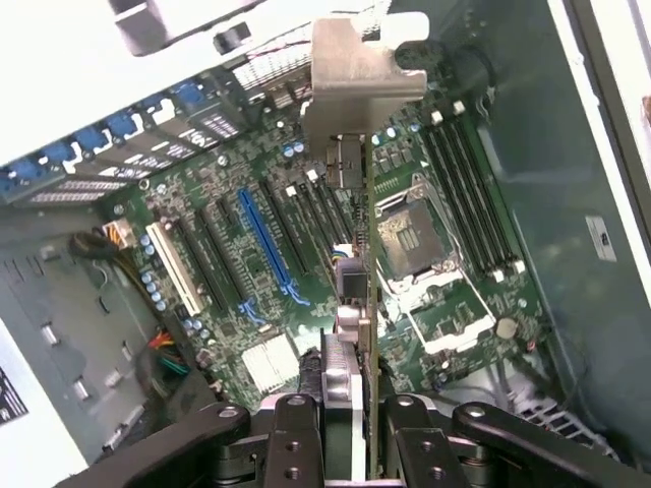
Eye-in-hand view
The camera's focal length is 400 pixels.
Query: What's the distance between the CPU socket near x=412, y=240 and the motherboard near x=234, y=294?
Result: About 16.6 cm.
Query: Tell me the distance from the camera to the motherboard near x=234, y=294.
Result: About 35.8 cm.
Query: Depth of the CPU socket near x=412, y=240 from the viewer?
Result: About 35.6 cm.
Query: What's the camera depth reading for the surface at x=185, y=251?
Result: About 35.3 cm.
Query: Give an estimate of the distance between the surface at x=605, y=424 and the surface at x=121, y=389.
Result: About 40.0 cm.
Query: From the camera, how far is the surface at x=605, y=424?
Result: About 34.8 cm.
